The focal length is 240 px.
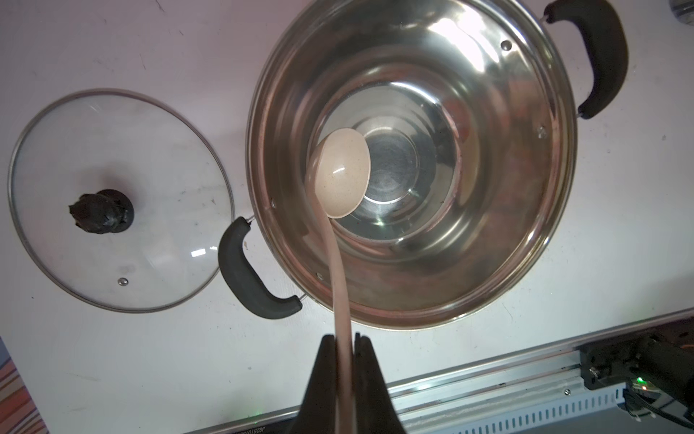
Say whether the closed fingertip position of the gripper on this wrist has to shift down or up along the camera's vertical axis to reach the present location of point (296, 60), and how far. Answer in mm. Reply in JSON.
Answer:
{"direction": "up", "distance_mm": 160}

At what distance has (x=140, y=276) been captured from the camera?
11.97 inches

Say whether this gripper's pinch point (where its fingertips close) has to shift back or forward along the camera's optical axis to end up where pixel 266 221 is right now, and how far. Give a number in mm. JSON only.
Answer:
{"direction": "forward", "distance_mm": 103}

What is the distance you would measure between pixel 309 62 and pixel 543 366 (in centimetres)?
49.8

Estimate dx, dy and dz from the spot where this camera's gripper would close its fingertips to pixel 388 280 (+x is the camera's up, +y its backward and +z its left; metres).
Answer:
(-0.019, -0.172, -0.044)

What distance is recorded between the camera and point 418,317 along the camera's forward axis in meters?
0.23

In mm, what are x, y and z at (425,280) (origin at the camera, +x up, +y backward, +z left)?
(-68, -263, -83)

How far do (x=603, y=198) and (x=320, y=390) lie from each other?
0.45 m

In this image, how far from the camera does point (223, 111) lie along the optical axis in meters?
0.28

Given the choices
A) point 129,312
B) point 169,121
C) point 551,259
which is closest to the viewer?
point 169,121

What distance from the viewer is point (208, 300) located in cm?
32.5

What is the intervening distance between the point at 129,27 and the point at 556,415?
757 millimetres

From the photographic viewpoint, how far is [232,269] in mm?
187

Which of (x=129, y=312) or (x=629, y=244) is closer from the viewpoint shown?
(x=129, y=312)

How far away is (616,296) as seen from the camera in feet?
1.17

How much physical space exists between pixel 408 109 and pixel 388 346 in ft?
0.99

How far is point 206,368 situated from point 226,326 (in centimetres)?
6.9

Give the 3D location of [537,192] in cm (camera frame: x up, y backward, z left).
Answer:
(1.7, -22.0, -17.1)

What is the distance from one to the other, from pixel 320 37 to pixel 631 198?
45.0cm

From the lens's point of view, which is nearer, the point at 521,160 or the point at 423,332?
the point at 521,160

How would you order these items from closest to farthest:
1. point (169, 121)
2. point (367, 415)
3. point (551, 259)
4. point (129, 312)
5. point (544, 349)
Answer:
1. point (367, 415)
2. point (169, 121)
3. point (129, 312)
4. point (551, 259)
5. point (544, 349)

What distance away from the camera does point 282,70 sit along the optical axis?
0.18 m

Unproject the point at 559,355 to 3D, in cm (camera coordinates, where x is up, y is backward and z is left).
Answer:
(-20.2, -36.7, -32.0)

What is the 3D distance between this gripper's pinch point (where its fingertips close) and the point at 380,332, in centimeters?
27.5

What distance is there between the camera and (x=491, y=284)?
0.23m

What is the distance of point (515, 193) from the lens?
0.24 meters

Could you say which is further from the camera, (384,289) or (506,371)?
(506,371)
